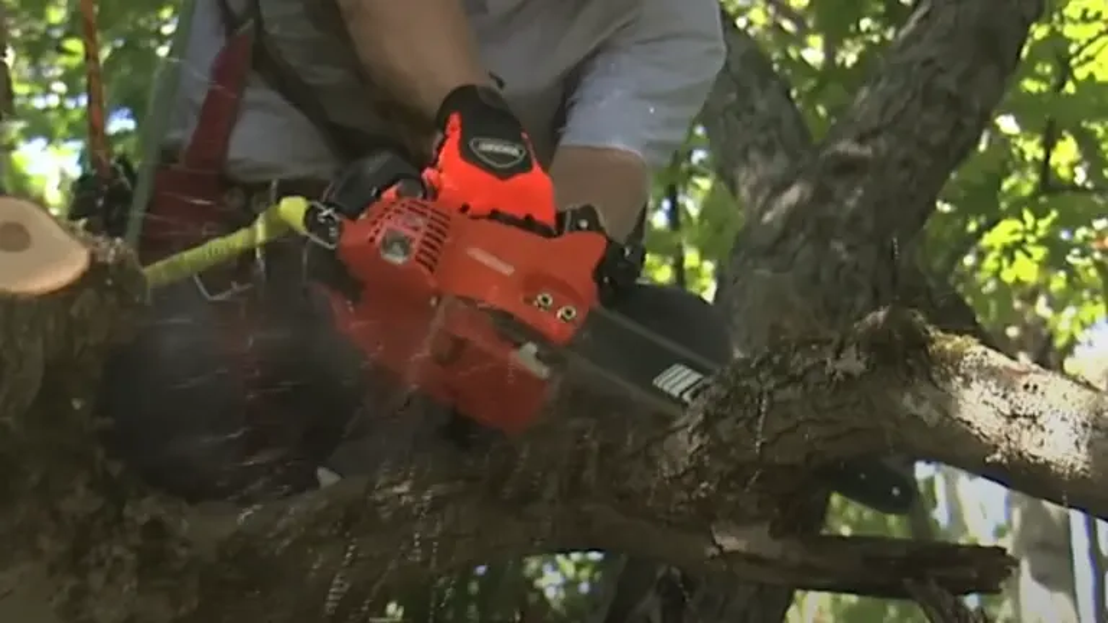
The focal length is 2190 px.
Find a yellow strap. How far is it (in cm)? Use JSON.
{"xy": [231, 242], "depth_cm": 181.0}
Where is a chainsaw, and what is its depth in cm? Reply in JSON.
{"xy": [492, 309], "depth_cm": 182.3}
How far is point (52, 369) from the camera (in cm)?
160.7
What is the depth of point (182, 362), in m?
1.869
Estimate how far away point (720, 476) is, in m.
1.783
